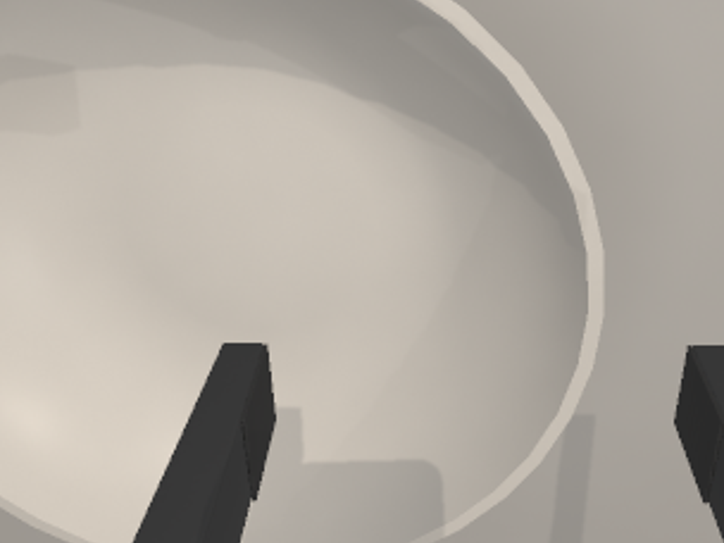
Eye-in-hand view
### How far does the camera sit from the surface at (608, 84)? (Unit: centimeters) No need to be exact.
About 17 cm.

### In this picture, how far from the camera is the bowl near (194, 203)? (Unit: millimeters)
About 186 mm.

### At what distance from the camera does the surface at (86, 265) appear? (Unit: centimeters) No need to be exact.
About 20 cm.

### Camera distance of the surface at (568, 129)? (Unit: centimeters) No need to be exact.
About 17 cm.

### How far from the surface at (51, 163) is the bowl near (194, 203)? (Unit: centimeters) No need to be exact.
About 3 cm.

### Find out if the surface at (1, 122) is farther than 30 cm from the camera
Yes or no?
No.

